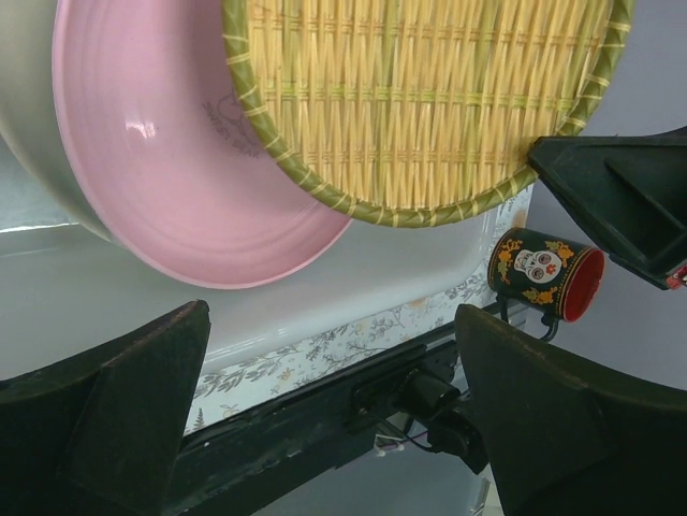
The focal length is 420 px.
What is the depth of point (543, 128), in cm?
20.6
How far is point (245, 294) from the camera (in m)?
0.245
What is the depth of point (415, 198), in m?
0.211
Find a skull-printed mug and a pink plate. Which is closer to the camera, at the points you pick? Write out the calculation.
Skull-printed mug: at (550, 273), depth: about 52.6 cm
Pink plate: at (173, 167), depth: about 20.2 cm
Compare the depths: 20.2 < 52.6
Closer: pink plate
